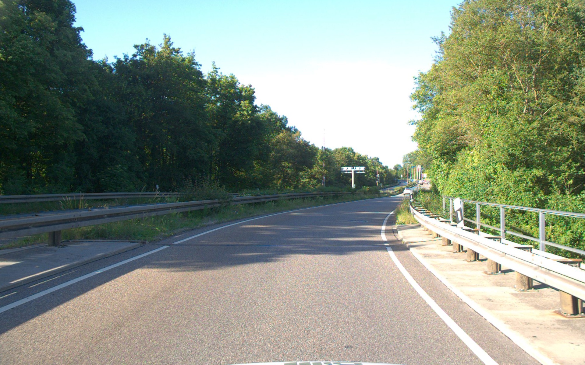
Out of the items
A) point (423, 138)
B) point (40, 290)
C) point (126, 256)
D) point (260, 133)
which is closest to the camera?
point (40, 290)

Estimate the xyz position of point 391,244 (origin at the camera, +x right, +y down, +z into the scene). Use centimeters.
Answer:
(252, 166, 1324)

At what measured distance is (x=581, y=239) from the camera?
1626 centimetres

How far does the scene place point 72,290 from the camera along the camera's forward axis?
643 centimetres

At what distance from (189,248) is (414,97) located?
1011 inches

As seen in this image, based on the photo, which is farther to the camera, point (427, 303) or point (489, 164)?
point (489, 164)

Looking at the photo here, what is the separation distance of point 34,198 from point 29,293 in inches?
688

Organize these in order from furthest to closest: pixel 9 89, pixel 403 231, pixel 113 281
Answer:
pixel 9 89 > pixel 403 231 > pixel 113 281

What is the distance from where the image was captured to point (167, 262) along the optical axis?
883 centimetres

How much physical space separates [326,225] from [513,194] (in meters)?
6.52

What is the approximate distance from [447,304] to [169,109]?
104ft

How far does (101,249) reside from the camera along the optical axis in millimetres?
9556

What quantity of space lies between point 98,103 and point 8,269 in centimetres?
2547

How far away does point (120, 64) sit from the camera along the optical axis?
33721mm

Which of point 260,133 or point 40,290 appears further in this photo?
point 260,133

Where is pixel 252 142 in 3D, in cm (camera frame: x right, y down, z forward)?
(-453, -363, 5011)

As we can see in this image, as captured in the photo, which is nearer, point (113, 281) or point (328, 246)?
point (113, 281)

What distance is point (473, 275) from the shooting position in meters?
8.23

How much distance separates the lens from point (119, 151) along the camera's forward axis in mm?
31666

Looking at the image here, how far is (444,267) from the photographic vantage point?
29.5 ft

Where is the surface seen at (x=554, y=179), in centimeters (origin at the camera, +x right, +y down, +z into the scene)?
(838, -1, 1604)

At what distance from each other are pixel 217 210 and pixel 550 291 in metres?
13.9

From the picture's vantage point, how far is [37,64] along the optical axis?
2231 centimetres
